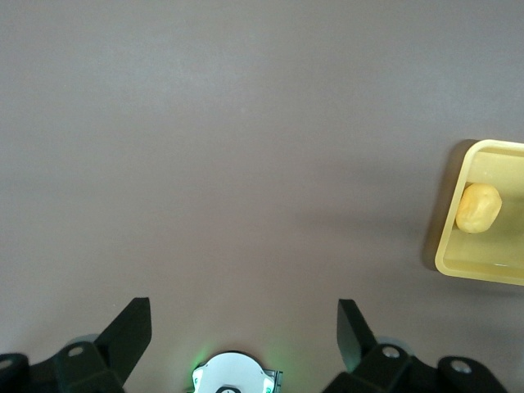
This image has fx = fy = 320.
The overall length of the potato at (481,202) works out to 8.9 centimeters.
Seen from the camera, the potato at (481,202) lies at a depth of 54.1 centimeters.
